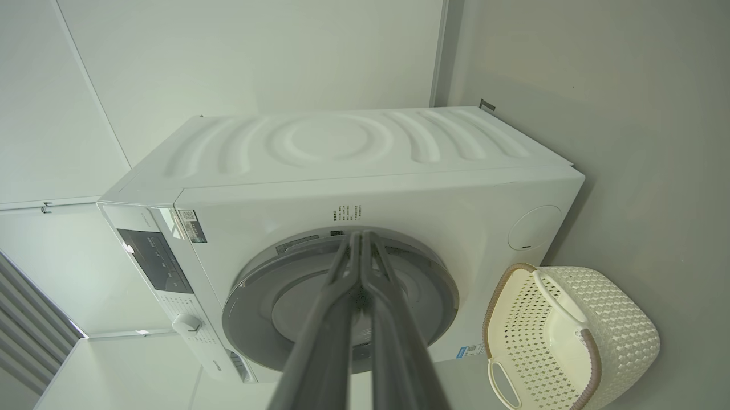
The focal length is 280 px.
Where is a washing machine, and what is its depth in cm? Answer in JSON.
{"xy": [234, 209], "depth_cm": 42.0}
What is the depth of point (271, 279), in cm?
44.9
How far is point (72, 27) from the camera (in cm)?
73.4
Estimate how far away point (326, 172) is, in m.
0.46
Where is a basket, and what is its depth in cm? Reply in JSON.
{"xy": [594, 355], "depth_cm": 34.7}
